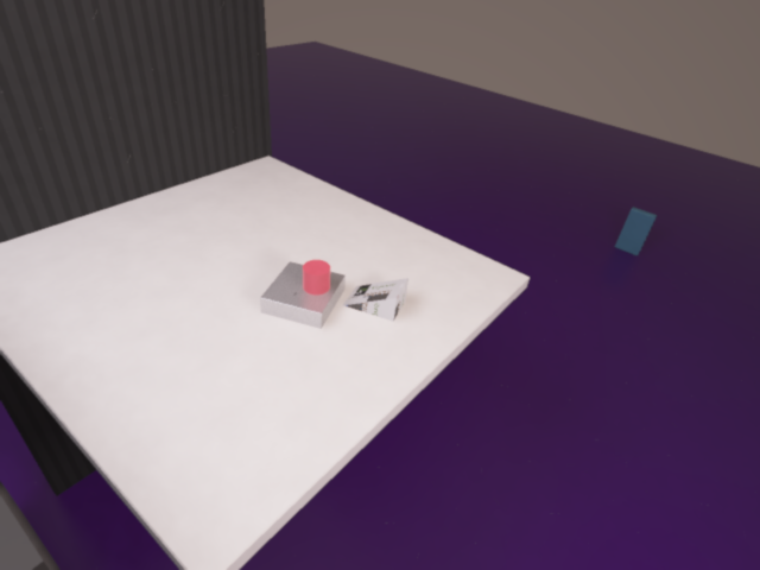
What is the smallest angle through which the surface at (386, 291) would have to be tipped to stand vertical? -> 62 degrees
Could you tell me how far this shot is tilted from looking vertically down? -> 53 degrees
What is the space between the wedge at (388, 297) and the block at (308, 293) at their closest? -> 12 mm
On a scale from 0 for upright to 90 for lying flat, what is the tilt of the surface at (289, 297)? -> 90 degrees
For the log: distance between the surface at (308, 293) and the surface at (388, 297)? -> 147 mm
